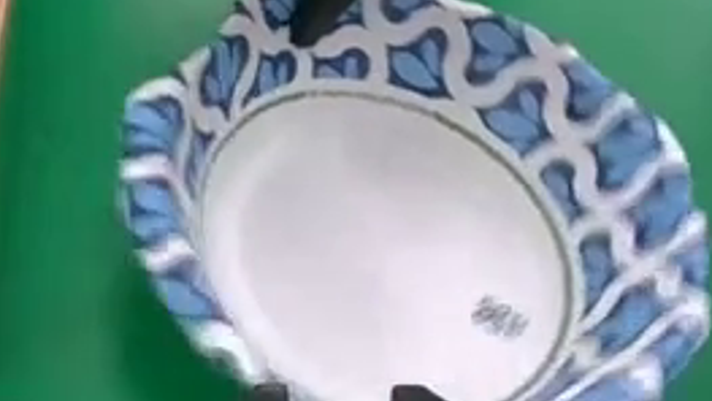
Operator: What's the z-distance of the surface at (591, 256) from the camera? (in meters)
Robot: Looks like 0.288 m.
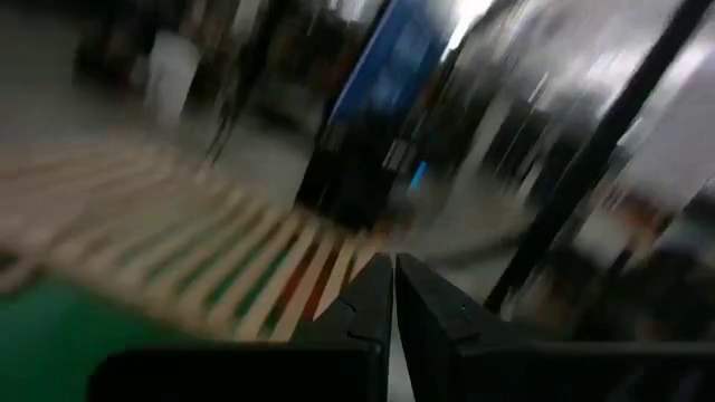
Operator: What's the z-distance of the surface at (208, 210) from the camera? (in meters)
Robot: Looks like 0.417 m.
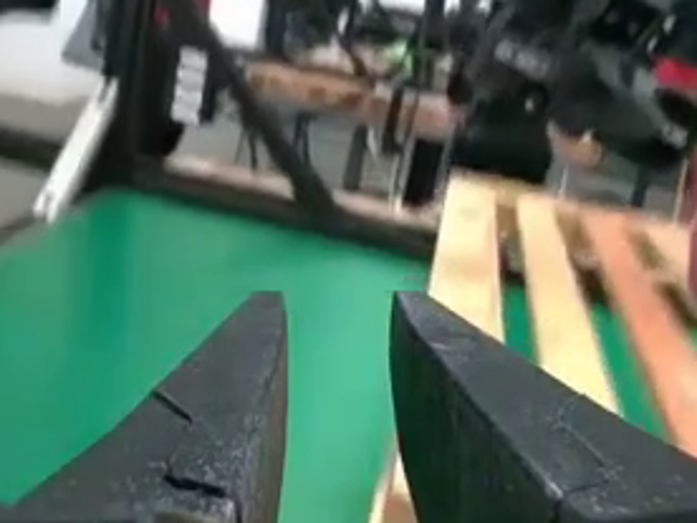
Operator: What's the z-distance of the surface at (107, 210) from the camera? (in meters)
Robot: Looks like 0.758 m.
